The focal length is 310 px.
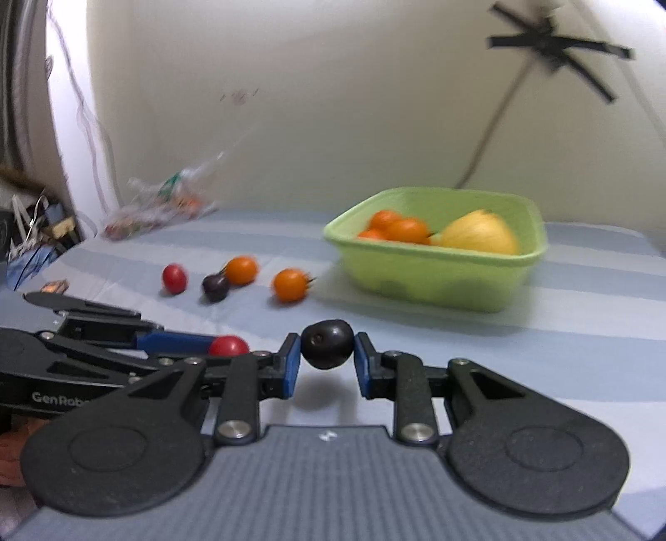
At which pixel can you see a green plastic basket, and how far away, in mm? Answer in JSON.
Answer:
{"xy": [437, 275], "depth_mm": 212}

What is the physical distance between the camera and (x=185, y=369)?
0.274 feet

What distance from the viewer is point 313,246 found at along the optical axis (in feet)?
1.250

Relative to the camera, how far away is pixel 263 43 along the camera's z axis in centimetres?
41.8

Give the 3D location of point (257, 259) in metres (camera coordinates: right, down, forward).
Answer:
(-0.084, -0.013, 0.369)

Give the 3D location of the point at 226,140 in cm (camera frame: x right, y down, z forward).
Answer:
(-19.6, -25.0, 54.6)

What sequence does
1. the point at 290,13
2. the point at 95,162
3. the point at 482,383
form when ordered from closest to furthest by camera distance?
the point at 482,383 → the point at 290,13 → the point at 95,162

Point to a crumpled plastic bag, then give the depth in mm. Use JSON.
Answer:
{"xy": [162, 204], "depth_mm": 588}

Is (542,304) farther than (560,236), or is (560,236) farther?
(560,236)

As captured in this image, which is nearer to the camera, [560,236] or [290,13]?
[560,236]

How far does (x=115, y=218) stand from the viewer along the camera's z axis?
60.1 centimetres

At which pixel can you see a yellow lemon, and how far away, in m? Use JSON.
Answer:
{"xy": [479, 233], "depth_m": 0.204}

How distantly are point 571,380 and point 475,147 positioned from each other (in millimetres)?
343

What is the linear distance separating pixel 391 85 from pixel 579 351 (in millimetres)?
402

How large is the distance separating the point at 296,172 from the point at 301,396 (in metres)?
0.423

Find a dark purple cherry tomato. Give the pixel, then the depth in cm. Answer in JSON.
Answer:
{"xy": [327, 343], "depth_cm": 14.4}

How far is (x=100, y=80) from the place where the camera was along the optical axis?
610mm

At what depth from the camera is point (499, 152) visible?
36.5cm

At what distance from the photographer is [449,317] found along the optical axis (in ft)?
0.724

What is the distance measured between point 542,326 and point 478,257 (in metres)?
0.081

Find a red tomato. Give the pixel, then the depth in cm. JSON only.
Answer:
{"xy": [174, 279], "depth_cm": 30.4}

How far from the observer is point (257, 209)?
0.594 m
